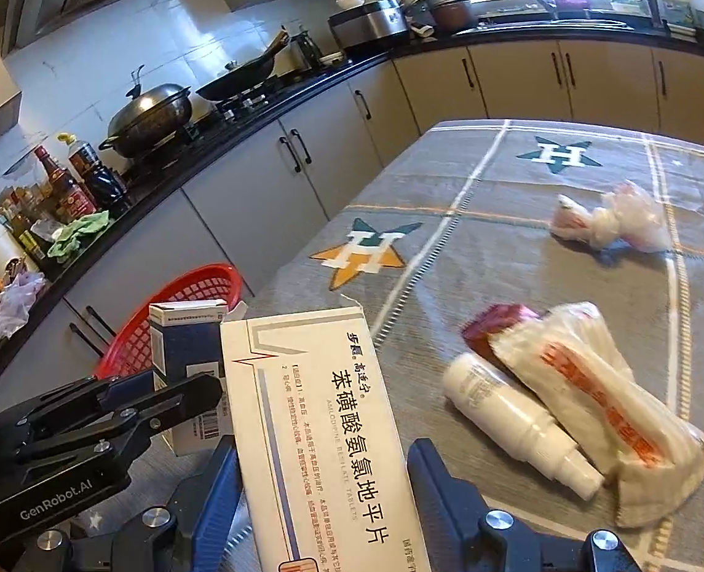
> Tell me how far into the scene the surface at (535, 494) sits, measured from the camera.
approximately 14.6 centimetres
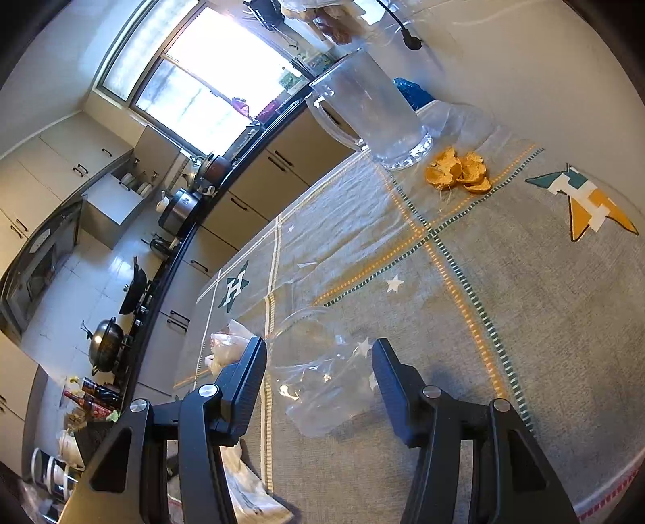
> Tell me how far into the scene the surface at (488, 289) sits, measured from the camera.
approximately 13.6 centimetres
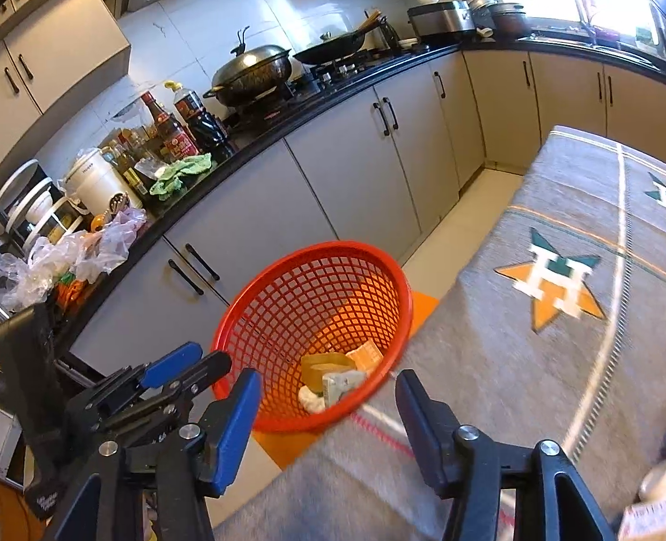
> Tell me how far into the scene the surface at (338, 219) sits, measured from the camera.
approximately 92.7 centimetres
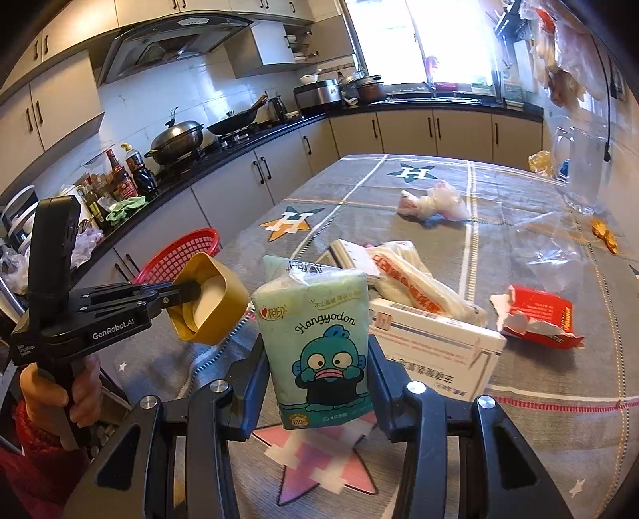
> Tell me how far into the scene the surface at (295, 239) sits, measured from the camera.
approximately 34.6 centimetres
